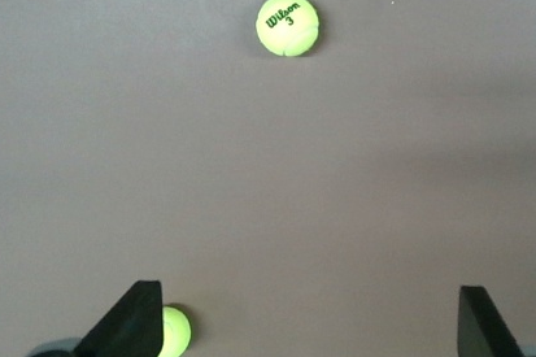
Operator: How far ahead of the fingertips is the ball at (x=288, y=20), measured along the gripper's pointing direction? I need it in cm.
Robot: 38.2cm
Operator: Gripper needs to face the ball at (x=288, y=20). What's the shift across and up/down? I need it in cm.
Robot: 4.8cm left, 13.9cm up
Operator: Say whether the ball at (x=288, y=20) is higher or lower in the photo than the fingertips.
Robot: higher
